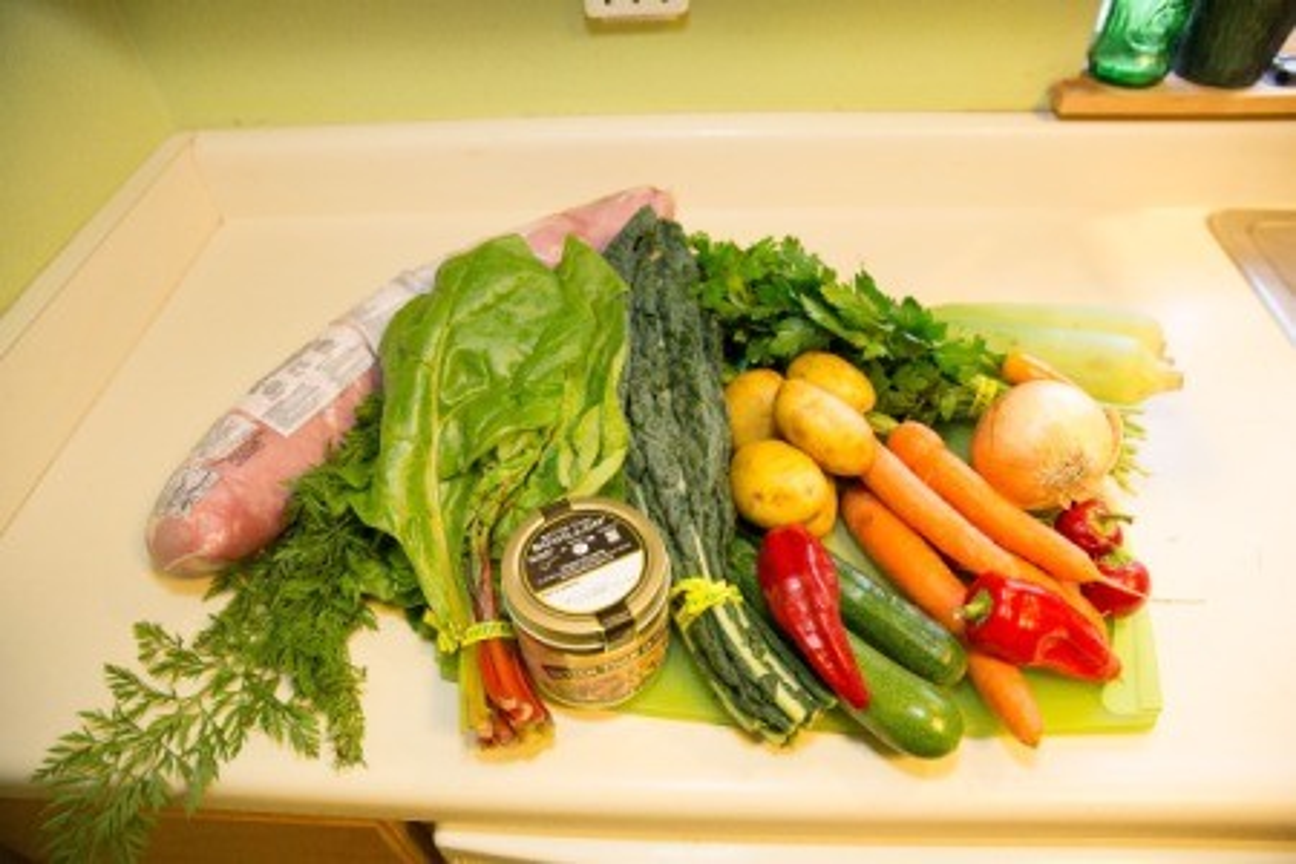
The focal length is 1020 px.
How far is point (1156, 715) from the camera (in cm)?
53.4
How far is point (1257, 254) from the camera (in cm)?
80.3
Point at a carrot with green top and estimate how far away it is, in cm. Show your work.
Pixel: (940, 603)
Edge pixels: (848, 488), (1038, 741)
Apparent span = √((1038 − 848)² + (741 − 488)²) = 316 px
Actual span ≈ 18.4 cm
Depth = focal length × actual span ÷ apparent span = 1020 × 18.4 ÷ 316 = 59.4 cm
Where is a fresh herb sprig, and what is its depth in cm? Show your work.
Pixel: (842, 324)
Edge pixels: (689, 243), (997, 393)
Apparent span = √((997 − 689)² + (393 − 243)²) = 343 px
Actual span ≈ 22.0 cm
Depth = focal length × actual span ÷ apparent span = 1020 × 22.0 ÷ 343 = 65.4 cm
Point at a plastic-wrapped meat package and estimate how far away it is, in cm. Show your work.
Pixel: (315, 407)
Edge pixels: (148, 545), (649, 188)
Apparent span = √((649 − 148)² + (545 − 188)²) = 615 px
Actual span ≈ 37.4 cm
Depth = focal length × actual span ÷ apparent span = 1020 × 37.4 ÷ 615 = 62.0 cm
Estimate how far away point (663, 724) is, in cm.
54.6
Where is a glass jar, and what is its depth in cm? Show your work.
Pixel: (588, 600)
Edge pixels: (577, 499), (600, 707)
Apparent span = √((600 − 577)² + (707 − 499)²) = 209 px
Actual span ≈ 10.5 cm
Depth = focal length × actual span ÷ apparent span = 1020 × 10.5 ÷ 209 = 51.2 cm
